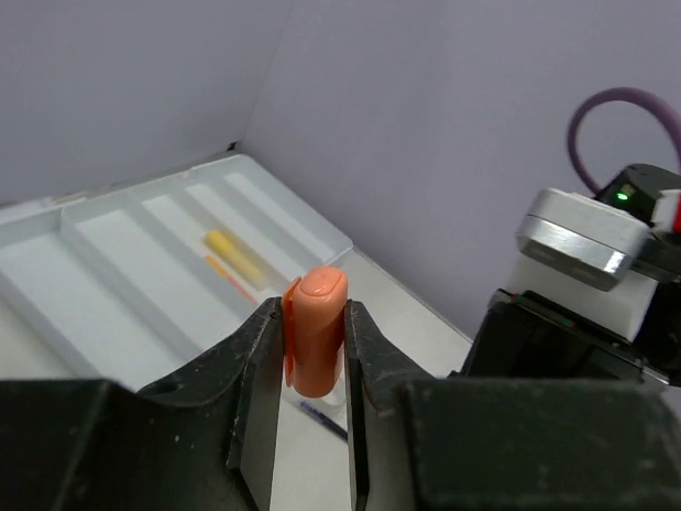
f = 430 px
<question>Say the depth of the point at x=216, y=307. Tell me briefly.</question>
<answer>Maybe 56.2 cm.</answer>
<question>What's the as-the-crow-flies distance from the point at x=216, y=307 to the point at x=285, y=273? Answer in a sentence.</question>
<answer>I'd say 13.8 cm.</answer>
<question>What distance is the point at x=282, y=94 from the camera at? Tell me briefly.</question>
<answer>About 82.7 cm from the camera.</answer>
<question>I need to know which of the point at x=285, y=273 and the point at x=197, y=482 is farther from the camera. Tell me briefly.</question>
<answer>Probably the point at x=285, y=273.</answer>
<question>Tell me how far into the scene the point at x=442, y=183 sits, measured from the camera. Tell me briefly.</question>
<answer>75.1 cm, roughly.</answer>
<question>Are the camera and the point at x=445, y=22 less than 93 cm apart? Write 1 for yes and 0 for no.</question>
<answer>1</answer>
